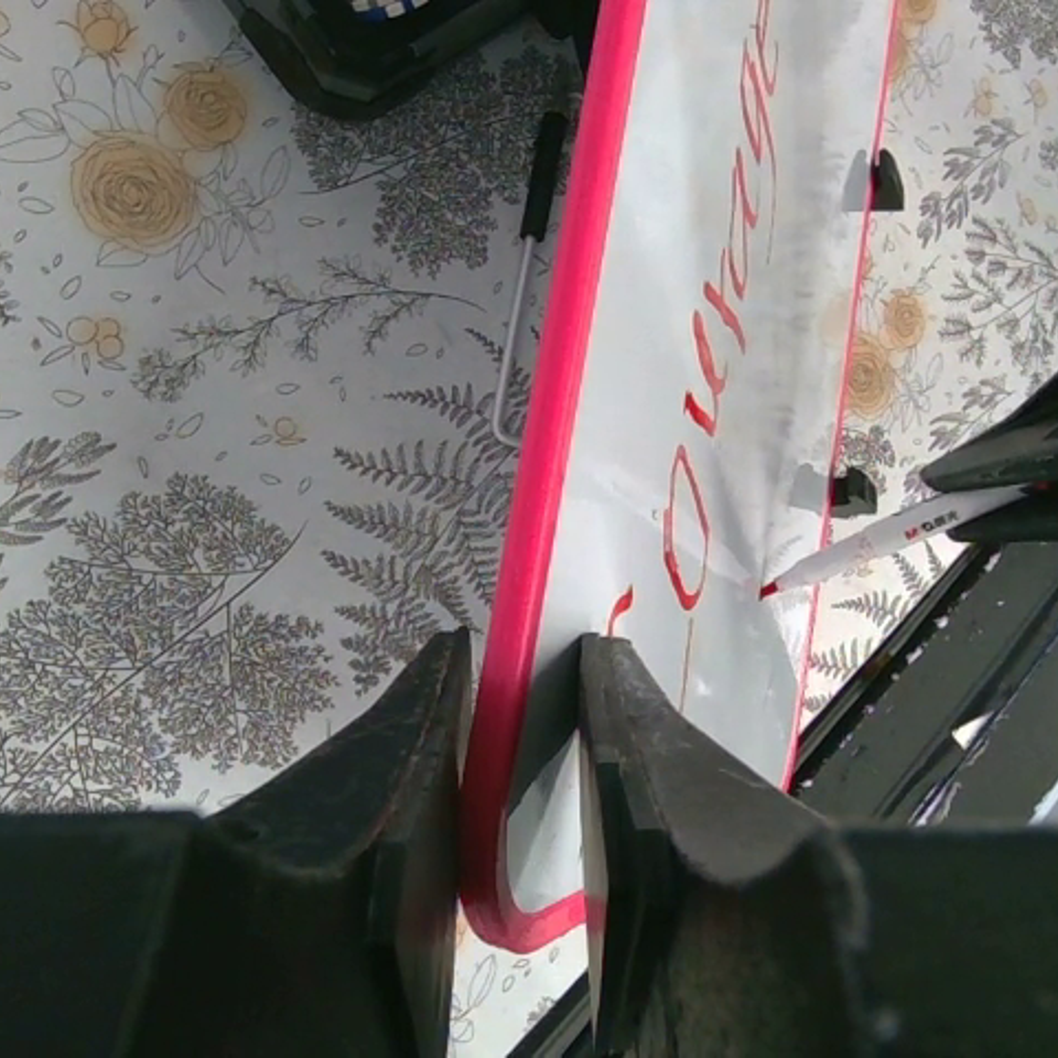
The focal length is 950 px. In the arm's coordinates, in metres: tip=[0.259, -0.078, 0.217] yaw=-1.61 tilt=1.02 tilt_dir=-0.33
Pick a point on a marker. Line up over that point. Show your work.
Marker: pixel (937, 516)
Going straight down, the gripper lands at: (535, 658)
Offset right in the picture ≈ 0.148 m
Offset up in the picture ≈ 0.035 m
Picture right, in the arm's axes = (cos(yaw), sin(yaw)) = (cos(-1.61), sin(-1.61)) = (-0.039, -0.999)
Picture up, in the arm's axes = (-sin(yaw), cos(yaw)) = (0.999, -0.039)
Move = offset right * picture right + offset up * picture up = 0.148 * (-0.039, -0.999) + 0.035 * (0.999, -0.039) = (0.029, -0.149) m
Goal = tip + move = (0.259, -0.078) + (0.029, -0.149) = (0.288, -0.227) m
Distance to move = sqrt(0.029^2 + (-0.149)^2) = 0.152 m
Already lined up (within 0.02 m)? 0.152 >= 0.02, so no
